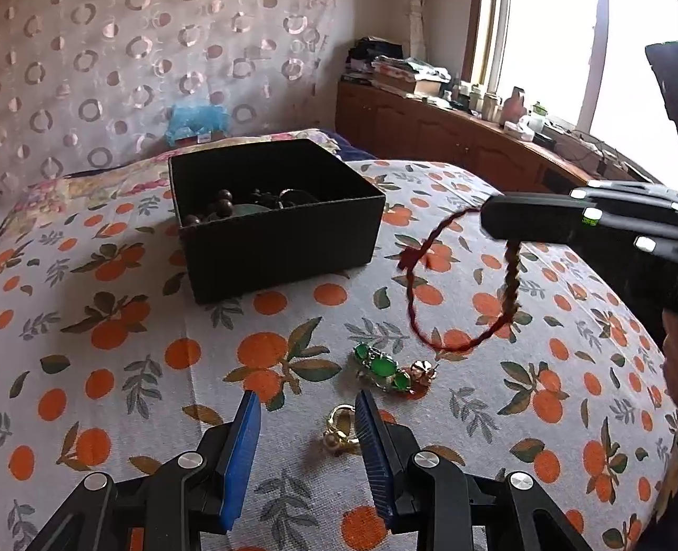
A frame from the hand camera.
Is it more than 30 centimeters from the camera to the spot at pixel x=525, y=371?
no
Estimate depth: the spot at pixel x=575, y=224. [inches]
Approximately 3.9 inches.
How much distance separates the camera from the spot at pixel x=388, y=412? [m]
0.150 meters from the camera.
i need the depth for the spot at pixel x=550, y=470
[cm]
Its depth is about 12.8 centimeters.
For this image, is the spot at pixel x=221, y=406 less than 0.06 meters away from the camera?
no
